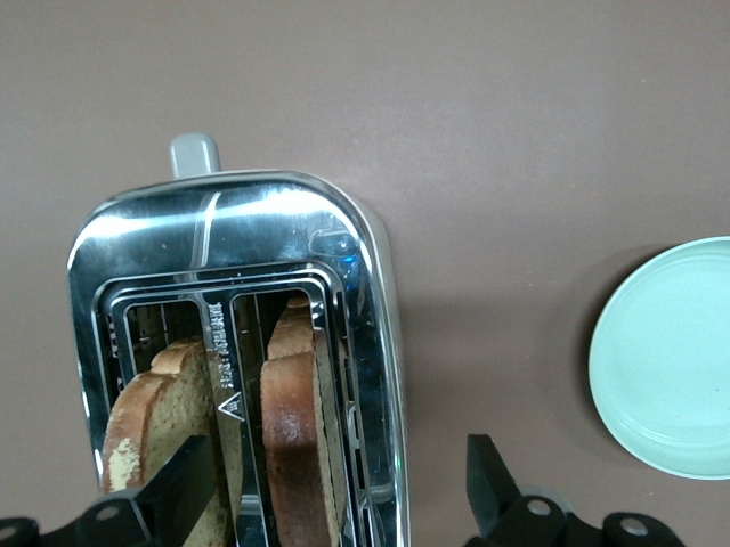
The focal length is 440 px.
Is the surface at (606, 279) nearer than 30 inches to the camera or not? Yes
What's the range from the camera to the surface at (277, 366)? 6.8 inches or so.
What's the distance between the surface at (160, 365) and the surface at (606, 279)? About 13.4 inches, straight-line.
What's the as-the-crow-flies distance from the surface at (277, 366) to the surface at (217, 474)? My estimate is 3.1 inches.
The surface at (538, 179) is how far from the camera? The depth is 14.2 inches.
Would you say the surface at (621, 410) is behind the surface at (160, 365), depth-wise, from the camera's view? Yes
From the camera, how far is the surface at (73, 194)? 15.3 inches, roughly.
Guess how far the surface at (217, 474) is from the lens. Its depth is about 8.3 inches.
